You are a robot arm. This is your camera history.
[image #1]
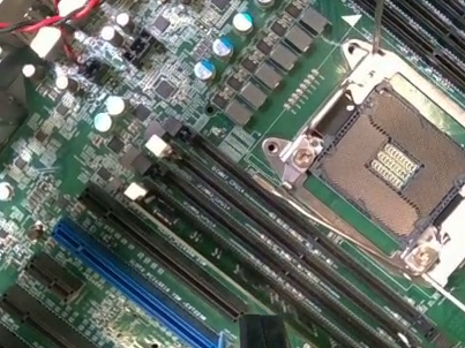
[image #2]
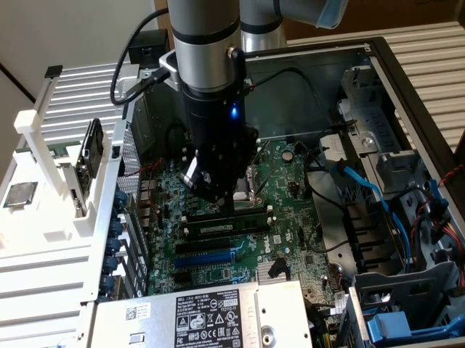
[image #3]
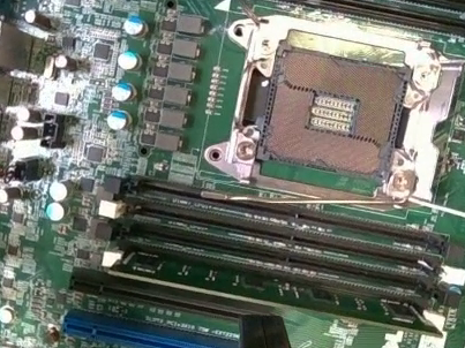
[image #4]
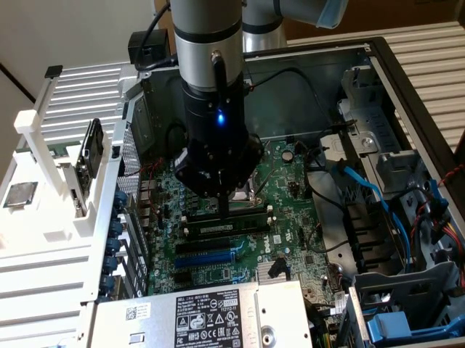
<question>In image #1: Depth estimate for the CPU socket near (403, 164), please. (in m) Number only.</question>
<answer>0.205</answer>
